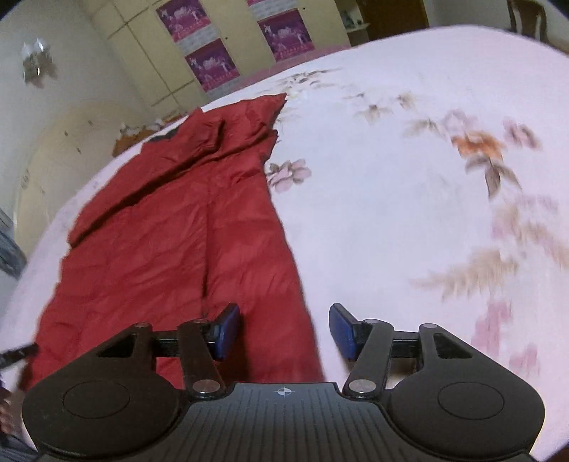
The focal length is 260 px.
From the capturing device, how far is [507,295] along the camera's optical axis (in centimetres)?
10.8

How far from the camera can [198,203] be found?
26.7cm

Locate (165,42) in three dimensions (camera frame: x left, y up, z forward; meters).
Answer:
(1.111, 1.859, 1.714)

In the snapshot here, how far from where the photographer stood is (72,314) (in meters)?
0.248

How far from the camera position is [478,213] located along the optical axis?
14.6 cm

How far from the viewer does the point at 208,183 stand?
0.925ft

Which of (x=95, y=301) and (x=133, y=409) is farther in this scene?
(x=95, y=301)

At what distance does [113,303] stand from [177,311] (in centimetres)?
9.9

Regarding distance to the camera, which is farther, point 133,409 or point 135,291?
point 135,291

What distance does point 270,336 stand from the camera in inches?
5.11

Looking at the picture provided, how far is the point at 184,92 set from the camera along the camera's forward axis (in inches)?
84.49

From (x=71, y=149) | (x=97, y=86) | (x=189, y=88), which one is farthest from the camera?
(x=189, y=88)

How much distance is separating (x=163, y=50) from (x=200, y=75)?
47.8 cm

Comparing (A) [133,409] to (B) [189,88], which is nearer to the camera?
(A) [133,409]

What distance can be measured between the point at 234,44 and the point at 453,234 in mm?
2542

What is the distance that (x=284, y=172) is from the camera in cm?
28.4

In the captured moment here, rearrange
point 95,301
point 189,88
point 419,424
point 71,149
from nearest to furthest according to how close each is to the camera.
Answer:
point 419,424 < point 95,301 < point 71,149 < point 189,88

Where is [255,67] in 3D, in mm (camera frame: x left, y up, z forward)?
(284, 1648, 2050)

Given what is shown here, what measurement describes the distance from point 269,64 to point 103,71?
153.1 cm

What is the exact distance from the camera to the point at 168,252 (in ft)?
0.785

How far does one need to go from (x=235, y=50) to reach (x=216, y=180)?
237.3 cm

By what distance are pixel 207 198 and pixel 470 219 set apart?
0.241 metres

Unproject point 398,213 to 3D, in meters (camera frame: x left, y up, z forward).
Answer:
(-0.081, 0.023, 0.178)
